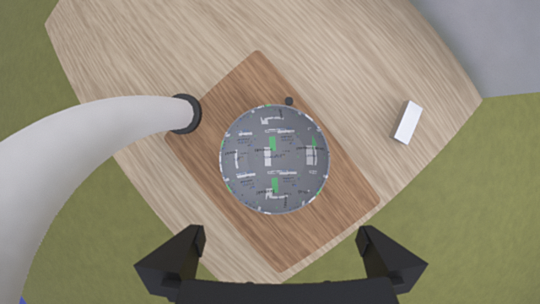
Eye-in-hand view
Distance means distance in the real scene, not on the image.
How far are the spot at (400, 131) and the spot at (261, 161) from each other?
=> Roughly 292 mm
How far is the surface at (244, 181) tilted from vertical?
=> Roughly 46 deg
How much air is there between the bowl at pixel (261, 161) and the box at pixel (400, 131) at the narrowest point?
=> Roughly 141 mm
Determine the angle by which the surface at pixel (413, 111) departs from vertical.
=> Roughly 90 deg
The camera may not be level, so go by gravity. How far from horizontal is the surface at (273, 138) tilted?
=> Roughly 0 deg
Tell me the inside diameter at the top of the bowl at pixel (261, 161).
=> Roughly 201 mm
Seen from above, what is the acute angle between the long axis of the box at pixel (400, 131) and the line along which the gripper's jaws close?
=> Roughly 66 deg
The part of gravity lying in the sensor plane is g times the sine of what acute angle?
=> Roughly 9 deg
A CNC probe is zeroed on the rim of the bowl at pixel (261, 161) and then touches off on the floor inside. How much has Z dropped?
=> Roughly 52 mm
